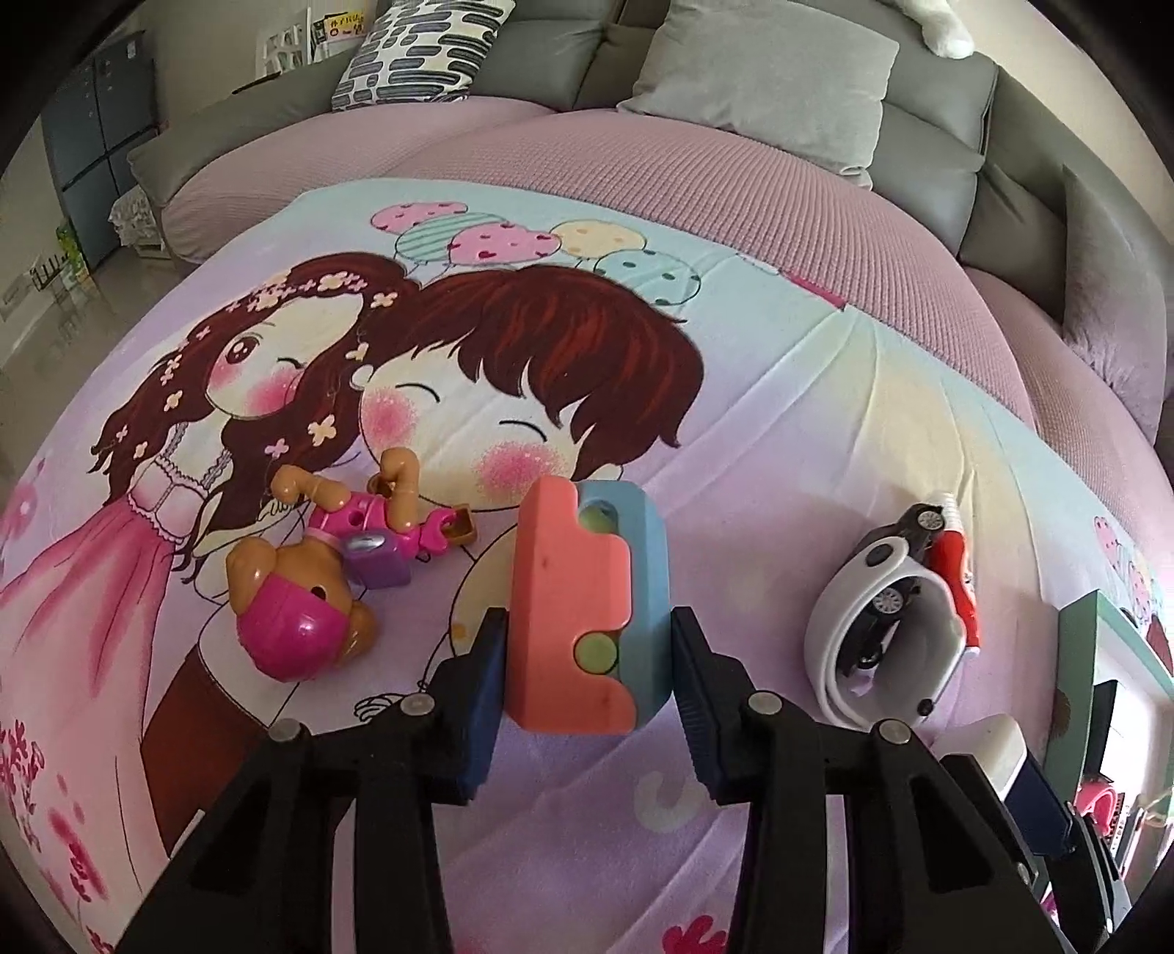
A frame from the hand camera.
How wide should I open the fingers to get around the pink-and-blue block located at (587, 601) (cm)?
4.1
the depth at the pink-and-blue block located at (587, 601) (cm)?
10.9
